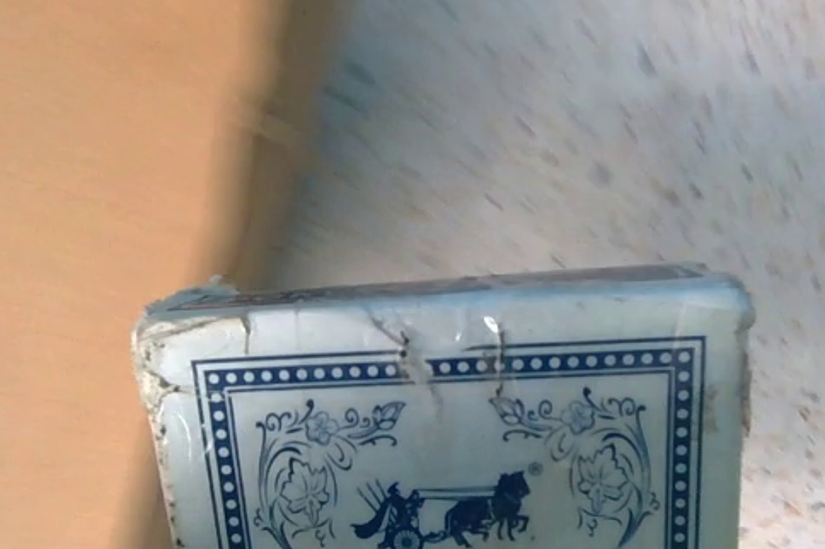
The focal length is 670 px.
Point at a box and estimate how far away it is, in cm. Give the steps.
Pixel: (450, 496)
Opposite edges: (172, 523), (736, 514)
Apparent size = sqrt((736 - 172)^2 + (523 - 514)^2) = 564 px
Physical size: about 6.0 cm
Depth = focal length * physical size / apparent size = 670 * 6.0 / 564 = 7.1 cm
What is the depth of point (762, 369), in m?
0.182
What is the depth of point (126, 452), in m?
0.190
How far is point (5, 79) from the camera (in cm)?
18.9
